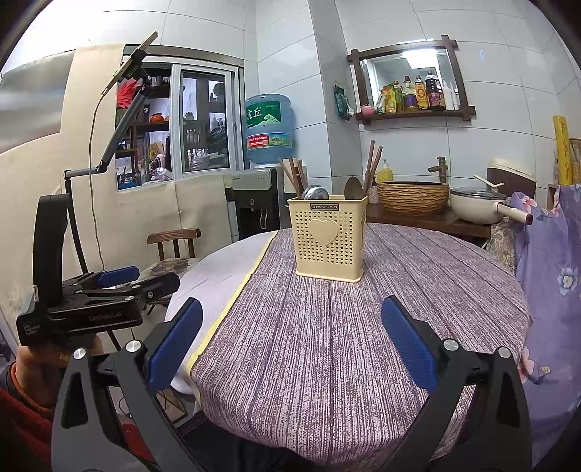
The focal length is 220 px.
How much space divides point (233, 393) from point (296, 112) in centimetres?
129.7

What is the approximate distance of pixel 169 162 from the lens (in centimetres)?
105.8

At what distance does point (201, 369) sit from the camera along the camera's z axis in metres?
0.21

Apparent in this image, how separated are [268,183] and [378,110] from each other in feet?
2.66

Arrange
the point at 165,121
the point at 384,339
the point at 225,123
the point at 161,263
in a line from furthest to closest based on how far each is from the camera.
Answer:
the point at 225,123
the point at 165,121
the point at 161,263
the point at 384,339

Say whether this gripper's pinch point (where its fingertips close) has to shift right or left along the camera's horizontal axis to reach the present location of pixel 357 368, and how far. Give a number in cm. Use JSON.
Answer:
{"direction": "right", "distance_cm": 7.1}

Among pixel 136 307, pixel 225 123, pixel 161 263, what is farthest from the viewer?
pixel 225 123

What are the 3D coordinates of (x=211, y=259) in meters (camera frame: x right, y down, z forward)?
(-0.213, 0.067, 0.574)

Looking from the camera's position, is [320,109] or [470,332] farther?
[320,109]

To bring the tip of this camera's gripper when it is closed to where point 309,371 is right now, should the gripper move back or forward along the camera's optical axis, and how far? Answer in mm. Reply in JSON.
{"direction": "forward", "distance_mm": 81}

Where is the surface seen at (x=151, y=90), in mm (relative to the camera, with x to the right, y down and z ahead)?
(-288, -298, 321)

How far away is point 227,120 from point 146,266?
3.077 feet

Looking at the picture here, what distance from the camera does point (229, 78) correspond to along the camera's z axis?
1.12m

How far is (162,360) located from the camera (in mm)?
69

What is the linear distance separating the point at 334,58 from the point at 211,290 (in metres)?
1.44

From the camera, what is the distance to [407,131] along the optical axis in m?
1.12

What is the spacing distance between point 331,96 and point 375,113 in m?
0.30

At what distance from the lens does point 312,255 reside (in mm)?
428

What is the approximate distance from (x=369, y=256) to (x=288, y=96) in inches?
43.24

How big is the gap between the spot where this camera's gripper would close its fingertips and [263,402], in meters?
0.14

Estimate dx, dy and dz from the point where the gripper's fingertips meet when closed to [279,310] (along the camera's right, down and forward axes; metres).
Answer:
(-0.019, 0.082, 0.205)

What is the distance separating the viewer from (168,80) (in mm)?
916

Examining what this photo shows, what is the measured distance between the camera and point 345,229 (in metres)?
0.38

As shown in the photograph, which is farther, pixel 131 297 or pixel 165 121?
pixel 165 121

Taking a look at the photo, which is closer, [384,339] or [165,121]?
[384,339]

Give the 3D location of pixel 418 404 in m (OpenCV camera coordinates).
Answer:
(0.120, 0.161, 0.138)

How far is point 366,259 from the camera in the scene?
1.644ft
